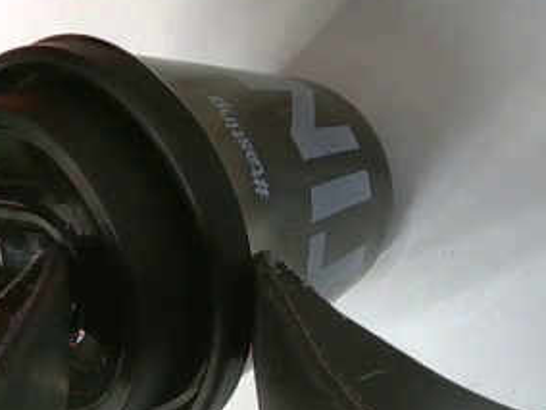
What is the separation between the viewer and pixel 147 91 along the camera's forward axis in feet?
0.448

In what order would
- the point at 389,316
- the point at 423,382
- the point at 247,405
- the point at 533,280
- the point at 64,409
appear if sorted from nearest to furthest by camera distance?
the point at 423,382 < the point at 64,409 < the point at 533,280 < the point at 389,316 < the point at 247,405

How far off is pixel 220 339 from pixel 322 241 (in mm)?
52

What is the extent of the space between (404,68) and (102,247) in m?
0.110

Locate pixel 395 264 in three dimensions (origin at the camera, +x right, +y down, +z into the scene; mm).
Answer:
(34, 17, 221)

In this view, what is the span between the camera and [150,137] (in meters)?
0.134

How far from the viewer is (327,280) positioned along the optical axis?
0.629ft

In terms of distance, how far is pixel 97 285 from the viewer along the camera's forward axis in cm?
13.6

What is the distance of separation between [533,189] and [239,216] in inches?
3.61

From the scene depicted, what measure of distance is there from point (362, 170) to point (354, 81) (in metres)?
0.031

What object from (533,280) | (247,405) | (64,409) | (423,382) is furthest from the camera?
(247,405)

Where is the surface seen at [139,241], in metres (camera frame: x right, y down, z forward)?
(-0.023, 0.006, 0.129)

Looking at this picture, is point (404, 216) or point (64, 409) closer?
point (64, 409)

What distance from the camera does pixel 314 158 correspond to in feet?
0.584

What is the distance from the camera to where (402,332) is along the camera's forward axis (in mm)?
223

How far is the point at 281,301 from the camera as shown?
0.115 metres

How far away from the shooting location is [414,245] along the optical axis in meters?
0.217

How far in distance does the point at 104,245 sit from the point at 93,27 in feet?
0.556

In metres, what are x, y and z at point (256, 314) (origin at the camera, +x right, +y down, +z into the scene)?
(-0.003, 0.019, 0.132)

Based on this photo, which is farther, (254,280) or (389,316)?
(389,316)

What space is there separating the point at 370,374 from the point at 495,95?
126mm

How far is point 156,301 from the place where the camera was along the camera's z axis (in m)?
0.131
